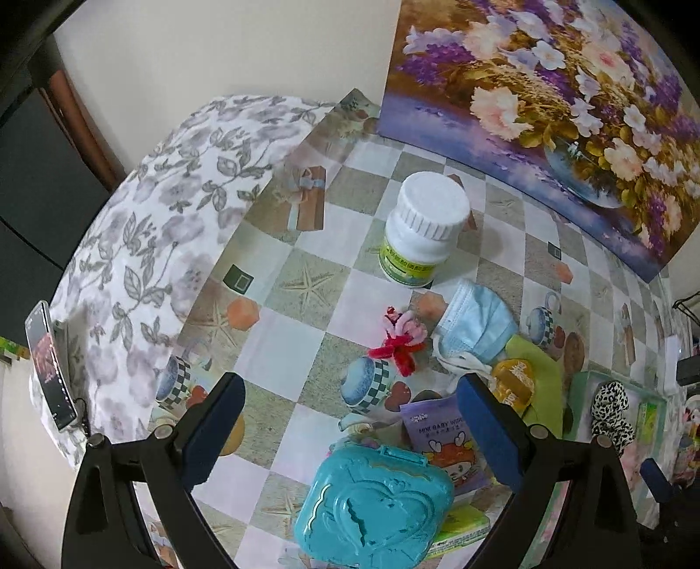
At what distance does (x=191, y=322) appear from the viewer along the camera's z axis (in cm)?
21.1

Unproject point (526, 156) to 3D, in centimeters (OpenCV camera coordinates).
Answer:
(24.4, -19.9, 27.0)

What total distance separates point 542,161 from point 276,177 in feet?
1.159

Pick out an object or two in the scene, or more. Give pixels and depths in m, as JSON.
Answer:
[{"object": "blue face mask", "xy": [478, 322], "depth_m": 0.221}, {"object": "white pill bottle", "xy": [421, 228], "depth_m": 0.170}, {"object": "checkered tablecloth", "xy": [306, 333], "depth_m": 0.236}, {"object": "teal case", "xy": [376, 504], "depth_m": 0.113}]

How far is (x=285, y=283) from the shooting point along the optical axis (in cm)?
24.9

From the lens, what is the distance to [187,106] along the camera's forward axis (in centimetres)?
44.9

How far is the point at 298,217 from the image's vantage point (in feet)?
0.896

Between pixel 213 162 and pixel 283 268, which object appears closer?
pixel 283 268

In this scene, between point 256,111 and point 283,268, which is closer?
point 283,268

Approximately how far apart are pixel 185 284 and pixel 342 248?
0.174m

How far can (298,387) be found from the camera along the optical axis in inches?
8.63

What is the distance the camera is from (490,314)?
0.227 metres

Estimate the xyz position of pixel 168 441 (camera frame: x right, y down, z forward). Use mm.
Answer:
(-55, 43, 60)

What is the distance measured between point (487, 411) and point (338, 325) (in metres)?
0.171

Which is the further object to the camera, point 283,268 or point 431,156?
point 431,156

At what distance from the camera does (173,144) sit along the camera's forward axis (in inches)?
13.49

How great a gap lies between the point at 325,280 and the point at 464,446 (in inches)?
7.67

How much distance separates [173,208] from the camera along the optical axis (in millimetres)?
288
